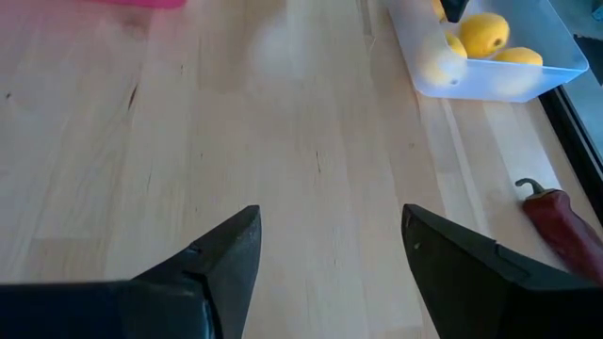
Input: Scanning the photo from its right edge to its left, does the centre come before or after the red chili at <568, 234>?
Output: after
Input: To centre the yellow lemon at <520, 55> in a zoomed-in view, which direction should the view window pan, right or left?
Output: right
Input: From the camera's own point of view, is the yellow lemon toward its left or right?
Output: right
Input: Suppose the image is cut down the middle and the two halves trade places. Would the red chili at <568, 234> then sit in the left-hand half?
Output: yes
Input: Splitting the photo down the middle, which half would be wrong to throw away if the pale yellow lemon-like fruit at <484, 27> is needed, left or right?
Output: right
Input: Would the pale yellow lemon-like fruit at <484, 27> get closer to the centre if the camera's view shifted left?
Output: no
